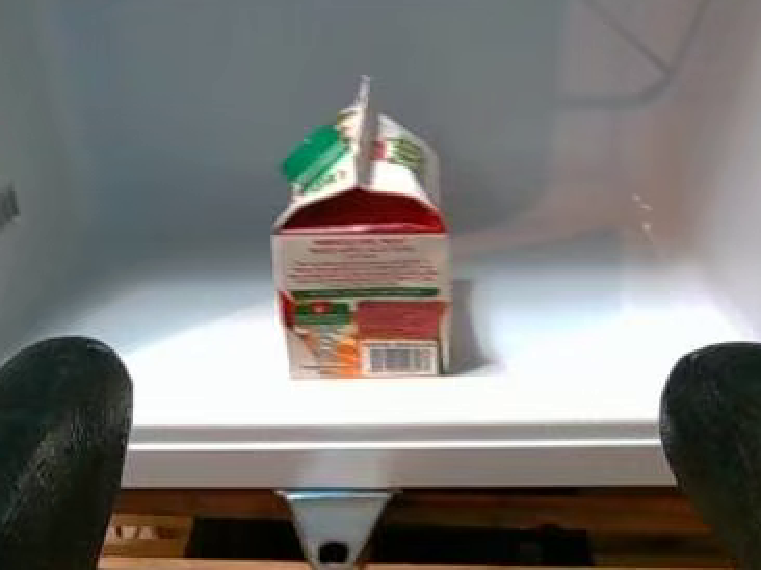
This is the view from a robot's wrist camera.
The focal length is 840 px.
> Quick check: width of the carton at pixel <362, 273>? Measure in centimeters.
Around 6.6 centimeters.
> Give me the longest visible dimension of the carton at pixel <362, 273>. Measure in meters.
Around 0.113 meters.
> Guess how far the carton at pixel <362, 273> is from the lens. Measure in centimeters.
Around 32.7 centimeters.
